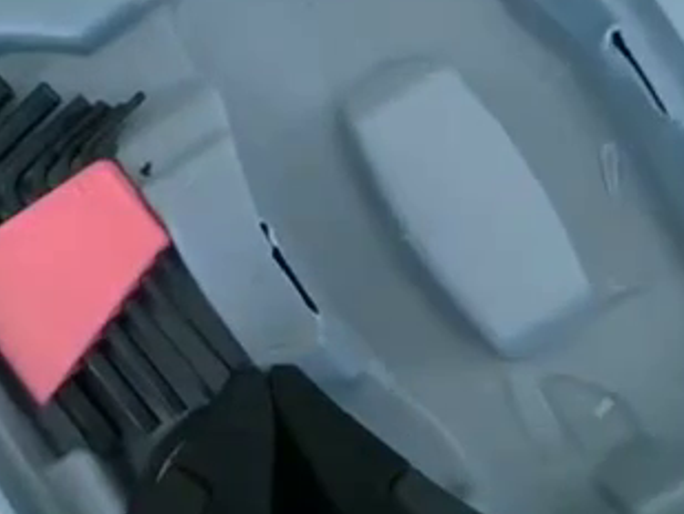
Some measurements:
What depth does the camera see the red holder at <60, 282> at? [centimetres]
It's about 11.0 centimetres away.
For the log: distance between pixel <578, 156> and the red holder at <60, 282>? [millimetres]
It's about 88 millimetres.
